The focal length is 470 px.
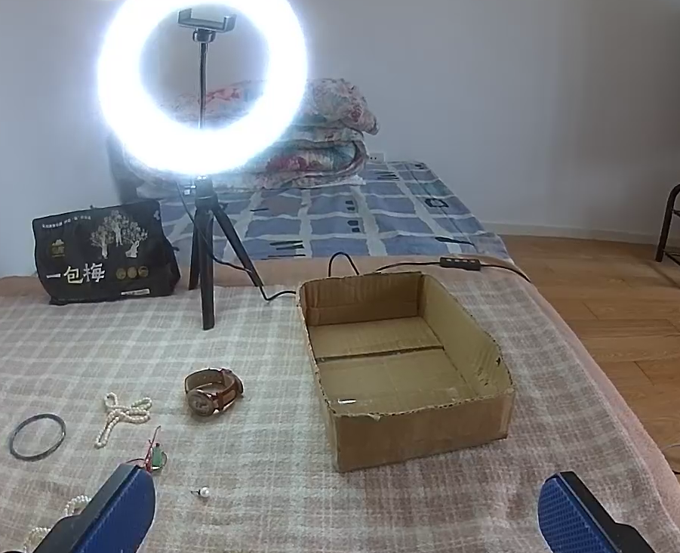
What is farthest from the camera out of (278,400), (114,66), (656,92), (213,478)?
(656,92)

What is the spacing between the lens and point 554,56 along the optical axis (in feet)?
5.365

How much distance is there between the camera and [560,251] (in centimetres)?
179.3

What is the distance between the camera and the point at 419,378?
0.491 meters

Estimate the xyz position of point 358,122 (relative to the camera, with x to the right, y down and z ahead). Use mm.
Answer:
(53, -441, 1275)

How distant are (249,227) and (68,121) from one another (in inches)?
22.57

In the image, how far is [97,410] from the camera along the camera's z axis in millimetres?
446

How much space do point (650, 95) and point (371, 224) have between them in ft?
5.416

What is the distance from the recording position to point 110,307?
2.167 feet

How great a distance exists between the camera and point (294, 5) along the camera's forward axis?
1575 millimetres

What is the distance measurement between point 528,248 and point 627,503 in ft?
5.348

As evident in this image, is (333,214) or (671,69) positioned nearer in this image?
(333,214)

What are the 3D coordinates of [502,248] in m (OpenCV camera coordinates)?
(0.330, -0.063, 0.911)

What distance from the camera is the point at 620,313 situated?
132.0 centimetres

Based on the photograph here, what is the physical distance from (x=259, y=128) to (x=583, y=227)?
6.063 feet

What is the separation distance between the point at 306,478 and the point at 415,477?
0.307 ft

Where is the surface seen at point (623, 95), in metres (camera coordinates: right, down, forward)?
(1.238, -0.843, 1.679)

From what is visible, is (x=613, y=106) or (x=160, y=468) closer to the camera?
(x=160, y=468)

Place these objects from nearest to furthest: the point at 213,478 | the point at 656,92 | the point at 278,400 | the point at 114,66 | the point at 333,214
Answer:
1. the point at 213,478
2. the point at 278,400
3. the point at 114,66
4. the point at 333,214
5. the point at 656,92

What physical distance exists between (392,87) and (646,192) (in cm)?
129.4

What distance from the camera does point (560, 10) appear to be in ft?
5.063

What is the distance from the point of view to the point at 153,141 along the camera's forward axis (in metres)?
0.564

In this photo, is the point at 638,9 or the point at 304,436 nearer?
the point at 304,436
